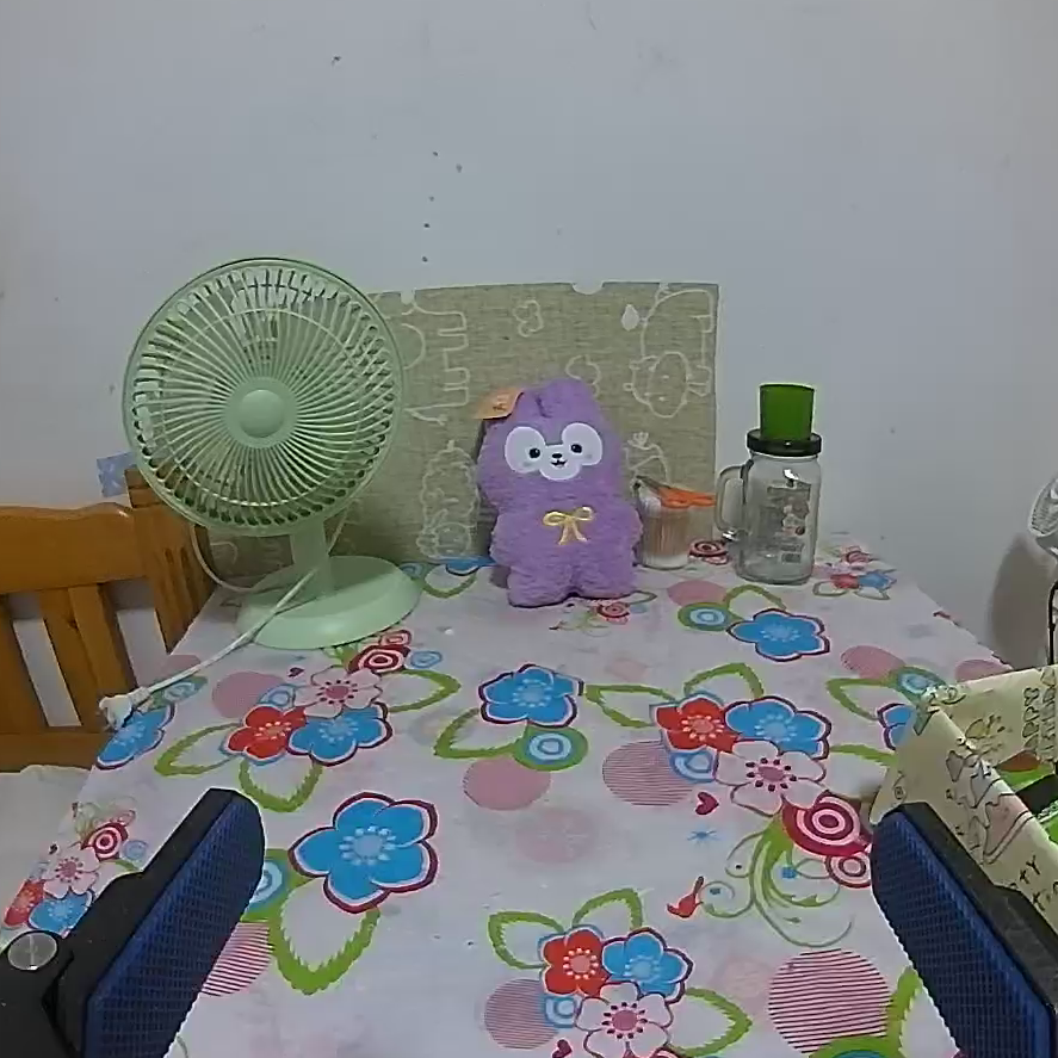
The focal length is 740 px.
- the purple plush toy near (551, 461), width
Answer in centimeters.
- I'd say 12 cm.
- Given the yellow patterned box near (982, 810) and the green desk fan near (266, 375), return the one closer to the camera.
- The yellow patterned box is closer.
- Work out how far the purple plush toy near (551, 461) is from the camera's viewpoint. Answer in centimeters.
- Maybe 66 cm.
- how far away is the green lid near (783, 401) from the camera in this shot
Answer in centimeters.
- Estimated at 64 cm.
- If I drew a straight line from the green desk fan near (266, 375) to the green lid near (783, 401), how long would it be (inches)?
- I get 17 in.
